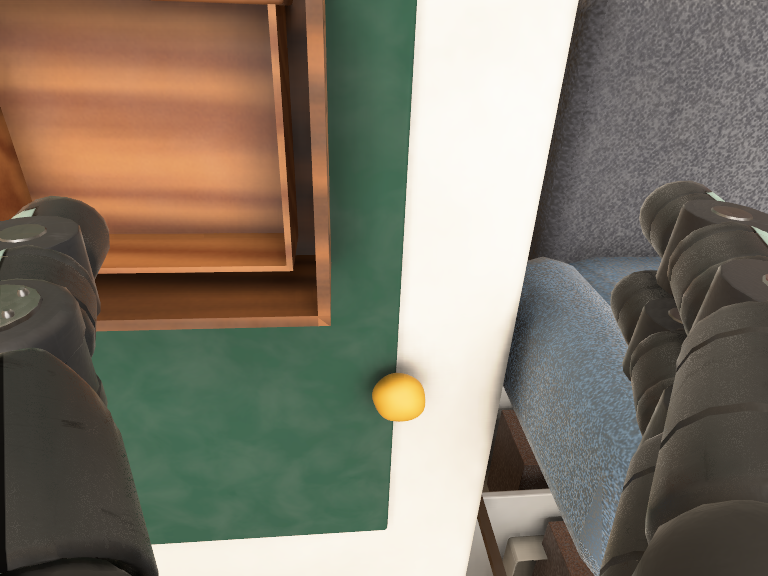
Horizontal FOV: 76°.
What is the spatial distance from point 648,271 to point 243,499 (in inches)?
19.96

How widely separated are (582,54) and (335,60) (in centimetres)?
35.6

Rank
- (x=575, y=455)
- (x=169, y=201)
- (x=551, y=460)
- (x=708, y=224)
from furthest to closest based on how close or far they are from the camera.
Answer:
1. (x=551, y=460)
2. (x=575, y=455)
3. (x=169, y=201)
4. (x=708, y=224)

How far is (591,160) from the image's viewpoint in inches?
23.63

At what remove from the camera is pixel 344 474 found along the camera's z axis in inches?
20.99

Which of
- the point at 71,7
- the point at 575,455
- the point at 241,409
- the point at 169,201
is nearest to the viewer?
the point at 71,7

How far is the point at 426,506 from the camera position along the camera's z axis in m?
0.585

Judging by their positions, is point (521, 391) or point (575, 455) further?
point (521, 391)

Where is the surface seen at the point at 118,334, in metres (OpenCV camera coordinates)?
(-0.228, 0.040, 0.421)

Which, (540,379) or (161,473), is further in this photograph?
(161,473)

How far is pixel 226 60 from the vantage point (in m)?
0.317

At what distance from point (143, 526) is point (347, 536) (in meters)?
0.599

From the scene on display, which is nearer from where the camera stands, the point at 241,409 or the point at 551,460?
the point at 551,460

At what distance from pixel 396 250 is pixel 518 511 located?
0.953 m

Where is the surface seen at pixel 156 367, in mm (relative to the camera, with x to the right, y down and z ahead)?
(-205, 72, 442)

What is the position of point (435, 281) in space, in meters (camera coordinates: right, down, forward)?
(0.045, -0.006, 0.433)

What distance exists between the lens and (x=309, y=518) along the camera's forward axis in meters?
0.564

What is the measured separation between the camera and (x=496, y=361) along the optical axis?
0.486 metres

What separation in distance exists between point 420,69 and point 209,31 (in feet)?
0.462

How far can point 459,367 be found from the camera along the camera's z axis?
0.484 m

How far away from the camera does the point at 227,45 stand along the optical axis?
313 mm

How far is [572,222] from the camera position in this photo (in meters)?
0.639

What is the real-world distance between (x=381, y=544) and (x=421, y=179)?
0.467m
